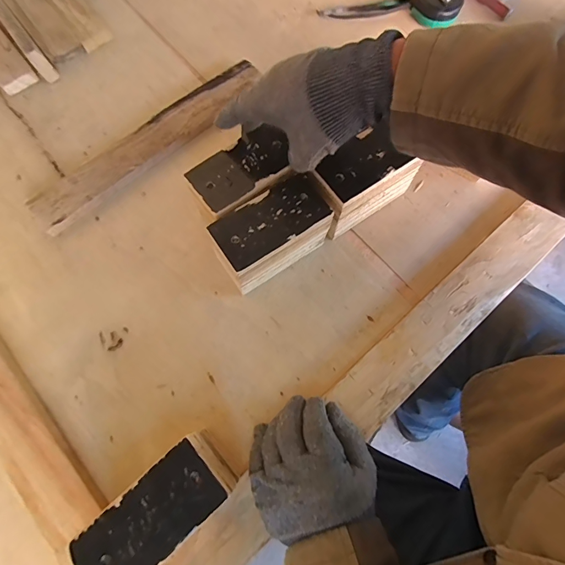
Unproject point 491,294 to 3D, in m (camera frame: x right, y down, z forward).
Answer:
(0.238, 0.014, 0.424)

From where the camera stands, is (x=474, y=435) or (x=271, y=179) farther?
(x=474, y=435)

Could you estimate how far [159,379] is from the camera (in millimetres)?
406

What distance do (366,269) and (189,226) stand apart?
0.225 meters

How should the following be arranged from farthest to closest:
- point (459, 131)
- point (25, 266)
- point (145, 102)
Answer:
point (145, 102) > point (25, 266) > point (459, 131)

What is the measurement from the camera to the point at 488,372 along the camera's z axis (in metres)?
0.498

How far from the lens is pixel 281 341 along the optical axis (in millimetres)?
422

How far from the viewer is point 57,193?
0.457 m

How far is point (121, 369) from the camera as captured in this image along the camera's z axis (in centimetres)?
40.9

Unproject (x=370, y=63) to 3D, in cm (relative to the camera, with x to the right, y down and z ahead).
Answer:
(6.5, -16.3, 27.6)

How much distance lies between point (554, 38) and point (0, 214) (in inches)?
22.64

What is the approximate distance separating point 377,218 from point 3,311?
456 mm

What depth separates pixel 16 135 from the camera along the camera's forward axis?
498 mm

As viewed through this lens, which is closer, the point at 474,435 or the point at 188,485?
the point at 188,485

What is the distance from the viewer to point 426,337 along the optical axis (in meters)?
0.409

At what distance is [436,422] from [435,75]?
2.397 ft

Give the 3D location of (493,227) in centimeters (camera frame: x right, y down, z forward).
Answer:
(26.0, -6.7, 45.8)

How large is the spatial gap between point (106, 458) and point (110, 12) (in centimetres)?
62.5

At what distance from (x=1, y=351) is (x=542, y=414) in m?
0.600

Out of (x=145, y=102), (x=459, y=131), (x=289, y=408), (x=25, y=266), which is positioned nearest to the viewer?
(x=459, y=131)

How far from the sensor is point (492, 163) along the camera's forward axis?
286 millimetres

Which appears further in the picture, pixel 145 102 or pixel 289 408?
pixel 145 102

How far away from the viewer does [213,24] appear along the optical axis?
561mm
